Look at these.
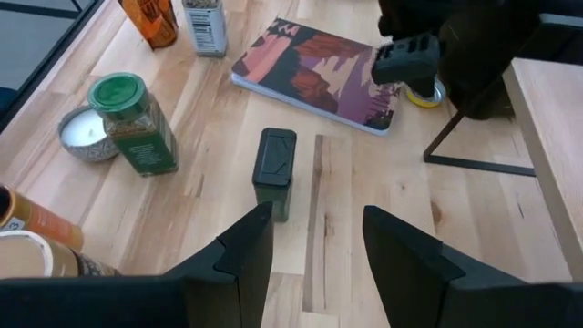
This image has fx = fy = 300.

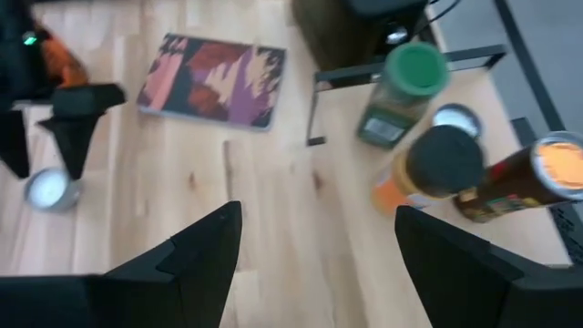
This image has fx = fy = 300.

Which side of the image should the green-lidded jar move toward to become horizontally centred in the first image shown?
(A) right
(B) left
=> A
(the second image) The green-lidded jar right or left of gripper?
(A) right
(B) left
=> A
